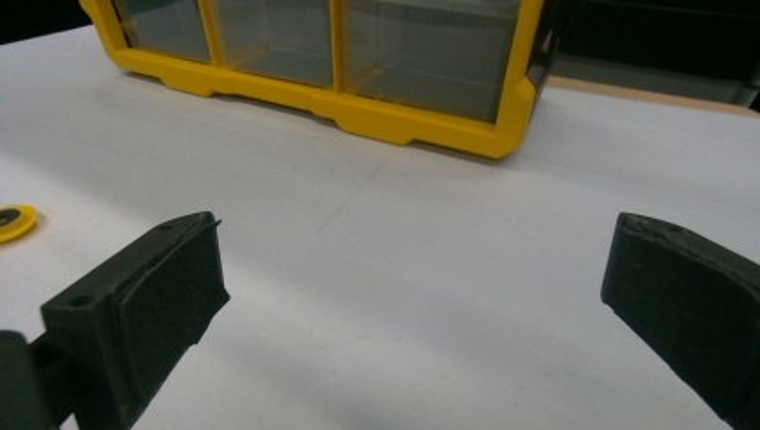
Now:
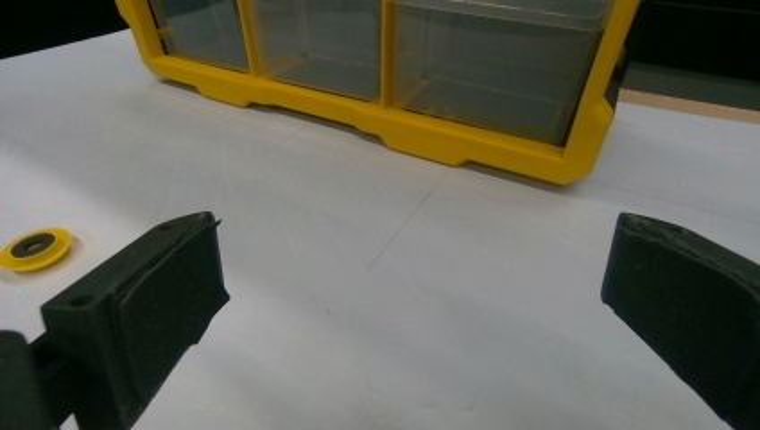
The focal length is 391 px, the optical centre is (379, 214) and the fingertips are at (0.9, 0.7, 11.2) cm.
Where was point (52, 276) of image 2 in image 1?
[18, 249]
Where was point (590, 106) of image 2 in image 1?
[513, 85]
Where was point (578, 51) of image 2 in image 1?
[501, 37]
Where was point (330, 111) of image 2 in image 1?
[289, 99]
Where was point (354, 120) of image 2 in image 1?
[310, 106]
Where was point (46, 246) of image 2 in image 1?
[11, 220]
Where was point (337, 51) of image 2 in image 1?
[293, 41]
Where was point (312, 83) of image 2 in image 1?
[272, 72]
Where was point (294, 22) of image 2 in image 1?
[255, 18]
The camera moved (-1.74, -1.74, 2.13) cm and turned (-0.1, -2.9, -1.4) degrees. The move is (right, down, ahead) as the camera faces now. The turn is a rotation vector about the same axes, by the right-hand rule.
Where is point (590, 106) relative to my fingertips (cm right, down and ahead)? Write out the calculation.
Same point in image 1: (513, 85)
Lens distortion: small
With the camera's turn undone = (513, 85) rotated by (0.1, 2.9, 1.4) degrees = (539, 85)
Shift in x = 539 - 590 = -51 px
Pixels from centre = 539 - 379 = 160 px
Depth = (focal length * move right - pixels from centre * move ahead) / shift = (391 * (-1.74) - 160 * 2.13) / (-51) = (-680.34 - 340.8) / (-51) = -1021.14 / (-51) = 20.0 cm
Right of the camera = (x - centre x) * depth / focal length = (590 - 379) * 20.0 / 391 = 10.8 cm
Down from the camera = (y - centre y) * depth / focal length = (106 - 214) * 20.0 / 391 = -5.5 cm
Offset = (right, down, depth) - fingertips = (10.8, -5.5, 20.0) - (0.9, 0.7, 11.2) = (9.9, -6.2, 8.8) cm
If I closed now, would that point be between the fingertips? no
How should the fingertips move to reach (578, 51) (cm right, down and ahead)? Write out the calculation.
Same point in image 1: (501, 37)
Lens distortion: small
With the camera's turn undone = (501, 37) rotated by (0.1, 2.9, 1.4) degrees = (528, 36)
Shift in x = 528 - 578 = -50 px
Pixels from centre = 528 - 379 = 149 px
Depth = (focal length * move right - pixels from centre * move ahead) / shift = (391 * (-1.74) - 149 * 2.13) / (-50) = (-680.34 - 317.37) / (-50) = -997.71 / (-50) = 20.0 cm
Right of the camera = (x - centre x) * depth / focal length = (578 - 379) * 20.0 / 391 = 10.2 cm
Down from the camera = (y - centre y) * depth / focal length = (51 - 214) * 20.0 / 391 = -8.3 cm
Offset = (right, down, depth) - fingertips = (10.2, -8.3, 20.0) - (0.9, 0.7, 11.2) = (9.3, -9.0, 8.8) cm
If I closed now, would that point be between the fingertips? no
